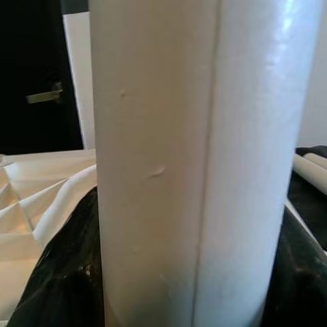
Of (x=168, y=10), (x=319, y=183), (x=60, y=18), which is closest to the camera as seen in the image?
(x=168, y=10)

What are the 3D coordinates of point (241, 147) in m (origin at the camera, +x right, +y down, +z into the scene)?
(0.016, -0.003, 0.057)

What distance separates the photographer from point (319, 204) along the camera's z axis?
0.342 metres

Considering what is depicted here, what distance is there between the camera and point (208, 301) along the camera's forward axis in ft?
0.186

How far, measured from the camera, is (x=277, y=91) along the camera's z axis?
0.057 metres

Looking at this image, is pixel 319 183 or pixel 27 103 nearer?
pixel 319 183

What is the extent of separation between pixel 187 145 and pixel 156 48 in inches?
0.79

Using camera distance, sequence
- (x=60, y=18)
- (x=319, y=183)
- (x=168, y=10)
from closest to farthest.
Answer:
(x=168, y=10) → (x=319, y=183) → (x=60, y=18)

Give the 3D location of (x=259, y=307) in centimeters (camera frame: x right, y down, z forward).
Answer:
(2.1, 3.2, 6.2)

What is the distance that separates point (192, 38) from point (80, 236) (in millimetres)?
50

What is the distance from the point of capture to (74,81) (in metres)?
0.697

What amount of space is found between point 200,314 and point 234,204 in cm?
2.4

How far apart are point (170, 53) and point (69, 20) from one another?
72.5cm

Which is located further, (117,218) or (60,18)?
(60,18)

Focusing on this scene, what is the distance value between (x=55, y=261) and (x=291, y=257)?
2.03 inches

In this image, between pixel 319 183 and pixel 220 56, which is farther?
pixel 319 183

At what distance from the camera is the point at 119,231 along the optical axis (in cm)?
5.7

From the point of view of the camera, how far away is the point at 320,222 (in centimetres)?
30.3

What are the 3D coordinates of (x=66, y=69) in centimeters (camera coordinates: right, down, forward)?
(-25.4, -24.7, 68.6)

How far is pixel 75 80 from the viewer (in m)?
0.696

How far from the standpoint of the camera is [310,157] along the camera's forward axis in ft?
1.493

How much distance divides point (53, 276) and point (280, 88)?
2.43 inches

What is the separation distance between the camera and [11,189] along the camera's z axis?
38.8 centimetres
